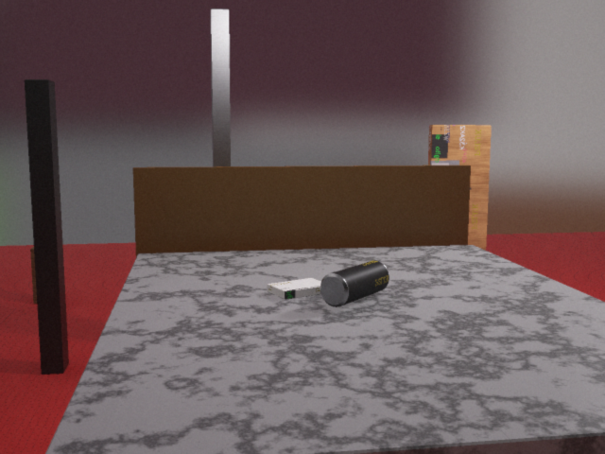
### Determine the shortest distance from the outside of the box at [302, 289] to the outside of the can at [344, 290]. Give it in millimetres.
30

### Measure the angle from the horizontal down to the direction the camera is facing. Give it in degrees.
8

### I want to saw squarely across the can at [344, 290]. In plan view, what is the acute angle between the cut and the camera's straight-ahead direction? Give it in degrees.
53

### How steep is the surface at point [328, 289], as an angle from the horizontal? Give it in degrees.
90

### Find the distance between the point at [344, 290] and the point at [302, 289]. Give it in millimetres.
101

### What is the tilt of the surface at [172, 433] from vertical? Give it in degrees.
90

